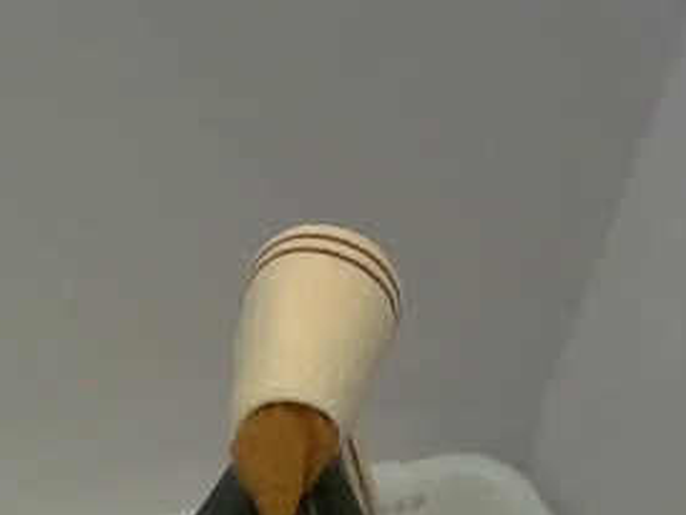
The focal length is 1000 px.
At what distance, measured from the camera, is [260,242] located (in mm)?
411

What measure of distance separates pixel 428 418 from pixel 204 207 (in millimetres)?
216

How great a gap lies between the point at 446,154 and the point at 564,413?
8.26 inches

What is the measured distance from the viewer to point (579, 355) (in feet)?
1.761

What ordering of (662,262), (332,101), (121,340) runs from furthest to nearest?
(662,262) > (121,340) > (332,101)

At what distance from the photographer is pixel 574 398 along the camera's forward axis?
549mm

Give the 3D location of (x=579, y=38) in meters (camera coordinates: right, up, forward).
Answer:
(0.093, 0.086, 0.404)

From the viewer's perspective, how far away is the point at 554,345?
0.544 metres

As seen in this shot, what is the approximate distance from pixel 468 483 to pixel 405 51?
0.784 ft

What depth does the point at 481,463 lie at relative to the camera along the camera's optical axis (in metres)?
0.514

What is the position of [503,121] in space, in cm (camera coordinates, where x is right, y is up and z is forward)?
(6.6, 5.5, 41.9)

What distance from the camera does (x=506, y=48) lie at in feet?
1.289

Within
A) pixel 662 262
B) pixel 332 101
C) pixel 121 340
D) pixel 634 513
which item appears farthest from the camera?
pixel 634 513

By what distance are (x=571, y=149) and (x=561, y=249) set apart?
0.208ft

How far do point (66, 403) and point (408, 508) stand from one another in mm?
188

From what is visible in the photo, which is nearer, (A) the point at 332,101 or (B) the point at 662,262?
(A) the point at 332,101

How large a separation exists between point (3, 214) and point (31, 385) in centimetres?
9.2

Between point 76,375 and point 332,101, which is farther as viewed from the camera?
point 76,375

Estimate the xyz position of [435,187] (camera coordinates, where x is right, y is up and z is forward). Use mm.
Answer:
(39, 29, 429)

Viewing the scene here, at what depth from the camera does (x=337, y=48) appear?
36.4cm

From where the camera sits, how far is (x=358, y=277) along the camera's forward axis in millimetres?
138

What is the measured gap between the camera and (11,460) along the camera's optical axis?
0.440 meters
